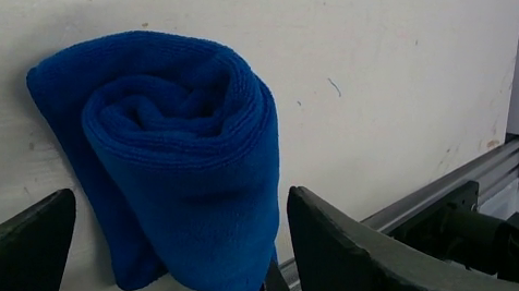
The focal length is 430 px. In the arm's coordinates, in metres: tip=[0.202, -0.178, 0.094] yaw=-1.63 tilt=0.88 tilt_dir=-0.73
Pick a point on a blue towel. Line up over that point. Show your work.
Blue towel: pixel (160, 118)
Where the gripper would land: (168, 184)
Offset right in the picture ≈ 0.006 m
Offset up in the picture ≈ 0.022 m
Picture right, in the arm's axes = (cos(yaw), sin(yaw)) = (cos(-1.63), sin(-1.63)) = (-0.059, -0.998)
Picture up, in the arm's axes = (-sin(yaw), cos(yaw)) = (0.998, -0.059)
Move = offset right * picture right + offset up * picture up = 0.006 * (-0.059, -0.998) + 0.022 * (0.998, -0.059) = (0.022, -0.007) m
New position = tip + move = (0.202, -0.178) + (0.022, -0.007) = (0.224, -0.185) m
Length of the move = sqrt(0.022^2 + (-0.007)^2) = 0.023 m
Already lined up (within 0.02 m)? 0.023 >= 0.02, so no
